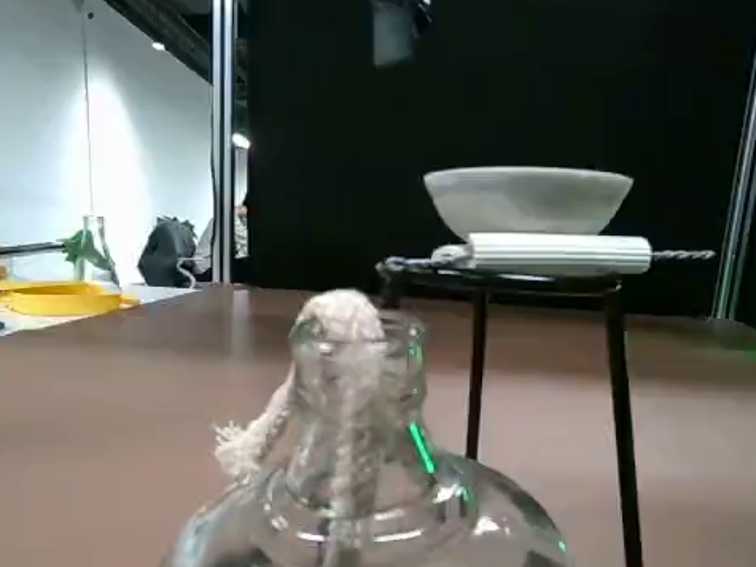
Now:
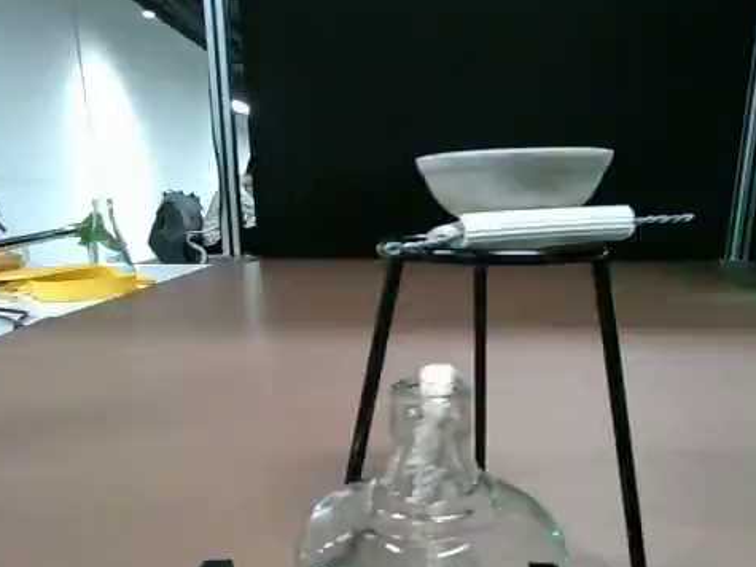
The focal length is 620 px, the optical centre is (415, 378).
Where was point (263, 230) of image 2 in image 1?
[255, 260]
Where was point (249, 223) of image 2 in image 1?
[240, 253]
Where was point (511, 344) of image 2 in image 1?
[508, 389]
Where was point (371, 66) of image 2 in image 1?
[374, 107]
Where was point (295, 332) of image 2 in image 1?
[279, 360]
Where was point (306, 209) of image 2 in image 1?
[299, 241]
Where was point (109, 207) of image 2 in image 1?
[99, 226]
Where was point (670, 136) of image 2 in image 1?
[662, 195]
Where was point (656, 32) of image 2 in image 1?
[652, 95]
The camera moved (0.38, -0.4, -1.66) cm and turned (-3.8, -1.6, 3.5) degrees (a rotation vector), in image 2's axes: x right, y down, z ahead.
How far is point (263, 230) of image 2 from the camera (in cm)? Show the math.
Match in image 1: (255, 260)
Lens distortion: small
With the camera's turn undone = (255, 260) rotated by (3.8, 1.6, -3.5) degrees = (263, 227)
Disparity in y = 227 - 230 = -3 px, too small to triangulate
Depth by eye ≈ 140.2 cm
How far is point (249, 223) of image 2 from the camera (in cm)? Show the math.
Match in image 1: (240, 253)
Lens distortion: small
With the camera's turn undone = (240, 253) rotated by (3.8, 1.6, -3.5) degrees = (247, 221)
Disparity in x = 247 - 249 = -2 px, too small to triangulate
Depth by eye ≈ 140.2 cm
